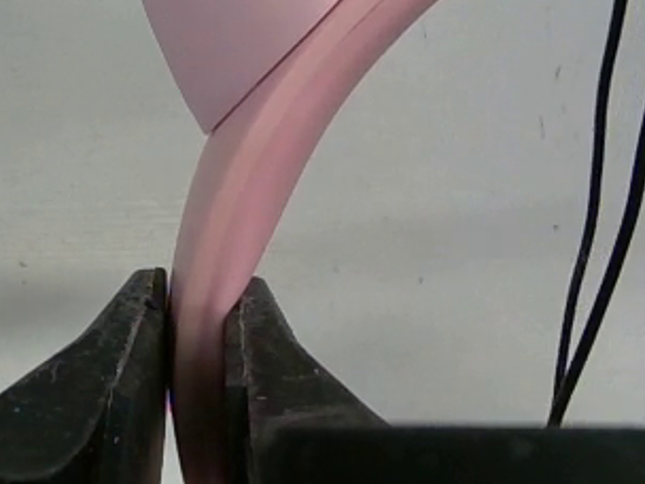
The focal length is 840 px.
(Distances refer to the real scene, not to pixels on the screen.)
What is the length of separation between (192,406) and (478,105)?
46.8cm

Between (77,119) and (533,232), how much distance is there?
0.994 feet

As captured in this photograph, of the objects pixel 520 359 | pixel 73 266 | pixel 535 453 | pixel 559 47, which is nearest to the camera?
pixel 535 453

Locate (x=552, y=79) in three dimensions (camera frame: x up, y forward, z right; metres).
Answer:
(0.113, 0.591, 0.158)

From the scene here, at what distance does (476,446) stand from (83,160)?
43.4 cm

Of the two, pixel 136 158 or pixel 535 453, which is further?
pixel 136 158

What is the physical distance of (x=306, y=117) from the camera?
111mm

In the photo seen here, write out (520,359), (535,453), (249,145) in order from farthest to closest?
1. (520,359)
2. (249,145)
3. (535,453)

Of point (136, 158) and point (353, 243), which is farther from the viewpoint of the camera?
point (353, 243)

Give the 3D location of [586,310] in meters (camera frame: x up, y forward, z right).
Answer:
(-0.045, 0.574, 0.173)

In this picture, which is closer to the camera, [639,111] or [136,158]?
[136,158]

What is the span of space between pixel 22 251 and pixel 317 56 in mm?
356

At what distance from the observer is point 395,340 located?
51.1 cm

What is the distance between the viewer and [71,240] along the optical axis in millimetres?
436

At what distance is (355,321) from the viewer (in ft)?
1.645

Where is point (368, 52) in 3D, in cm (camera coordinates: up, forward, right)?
(2.5, 11.0, 0.6)

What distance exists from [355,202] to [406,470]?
0.478m

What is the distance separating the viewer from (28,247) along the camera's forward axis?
42.6 cm

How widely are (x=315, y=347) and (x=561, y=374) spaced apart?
0.172 m

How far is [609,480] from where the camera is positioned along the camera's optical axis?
0.116ft

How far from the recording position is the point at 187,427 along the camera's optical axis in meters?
0.125

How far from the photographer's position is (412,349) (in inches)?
20.25

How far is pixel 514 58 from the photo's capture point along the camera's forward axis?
57.9 centimetres
